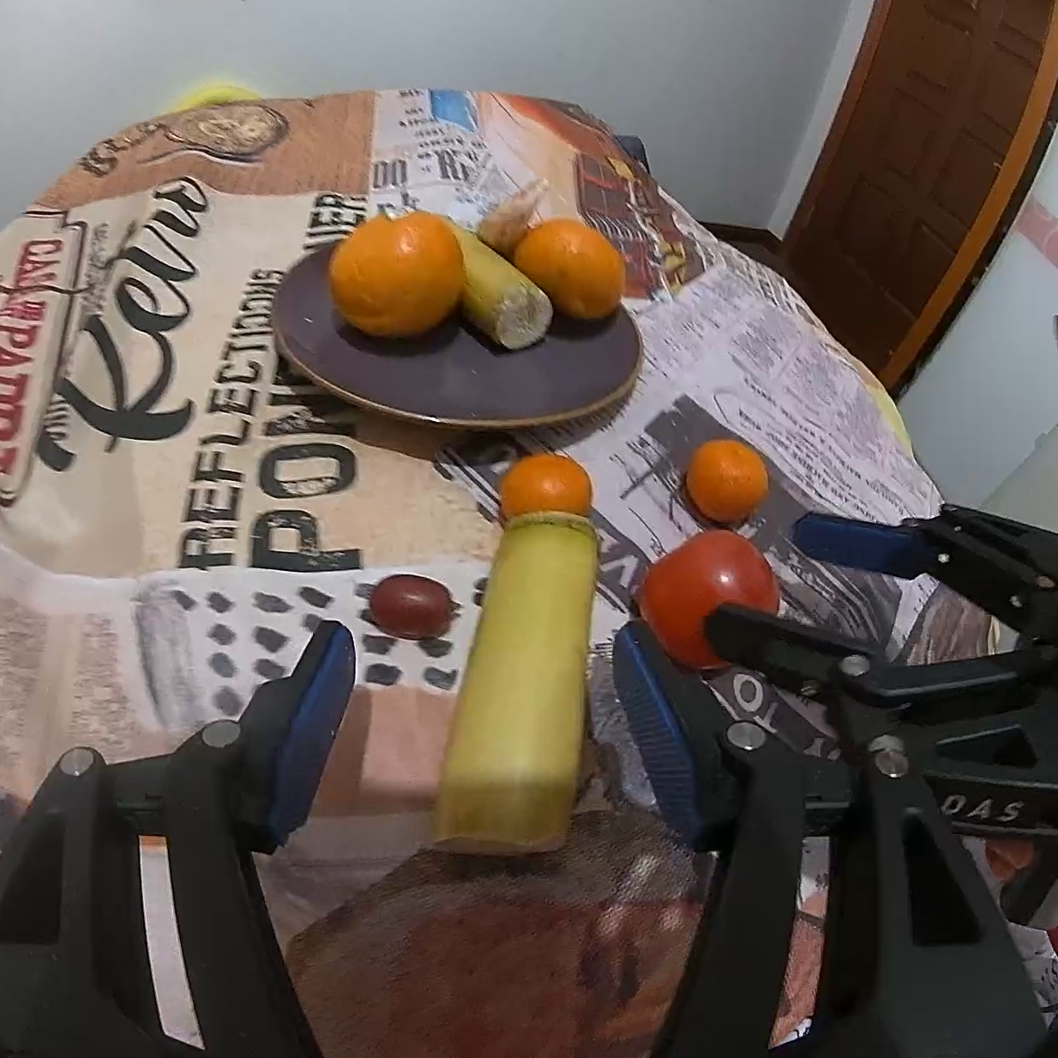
How should the dark plate @ (x=449, y=375) be displaced, using the camera's left/right, up/down and forward/back directions, so that it sits where the dark reddish fruit @ (x=411, y=607) is?
1. left: 1 cm, then down: 9 cm, then back: 8 cm
2. left: 1 cm, then up: 9 cm, then back: 8 cm
Answer:
1
Considering the gripper fingers open to 1.7 cm, is the dark reddish fruit @ (x=411, y=607) narrow enough to fit between them?
1. No
2. Yes
Answer:
1
Imagine someone sliding the dark reddish fruit @ (x=411, y=607) over to the red tomato @ (x=716, y=568). Right or left, in the image?
1. right
2. left
Answer:
1
